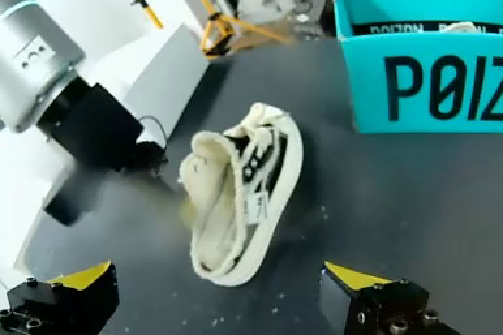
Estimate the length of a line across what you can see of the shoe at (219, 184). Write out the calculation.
Actual span ≈ 13.9 cm
Endpoints: (179, 167), (281, 211)
Span in the image = √((281 - 179)² + (211 - 167)²) = 111 px
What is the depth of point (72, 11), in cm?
143.0
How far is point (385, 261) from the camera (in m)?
0.249
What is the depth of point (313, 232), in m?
0.311
